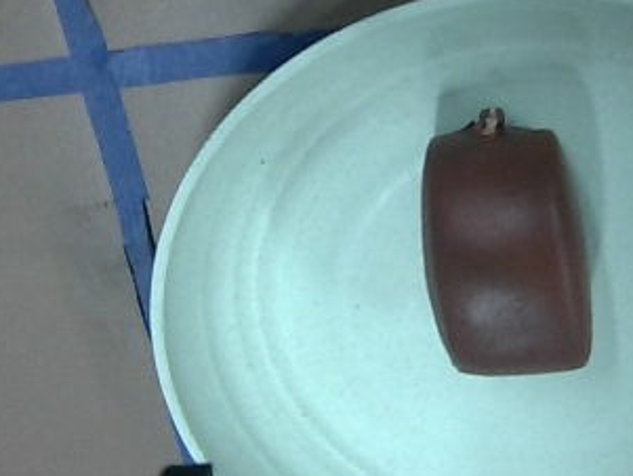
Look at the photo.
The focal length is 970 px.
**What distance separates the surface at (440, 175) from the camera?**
Close to 22.4 cm.

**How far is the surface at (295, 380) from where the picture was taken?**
About 29.0 cm.

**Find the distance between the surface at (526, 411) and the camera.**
Roughly 28.4 cm from the viewpoint.

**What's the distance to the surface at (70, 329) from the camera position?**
30.1 cm, roughly.

